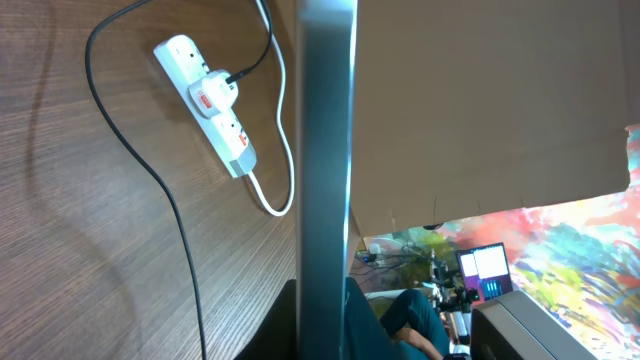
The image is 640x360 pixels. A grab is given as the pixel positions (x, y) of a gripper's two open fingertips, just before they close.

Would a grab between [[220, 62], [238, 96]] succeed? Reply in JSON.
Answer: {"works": true}

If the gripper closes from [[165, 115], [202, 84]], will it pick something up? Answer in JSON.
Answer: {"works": false, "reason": "finger_hits_object"}

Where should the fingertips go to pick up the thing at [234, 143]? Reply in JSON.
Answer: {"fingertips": [[220, 59], [241, 106]]}

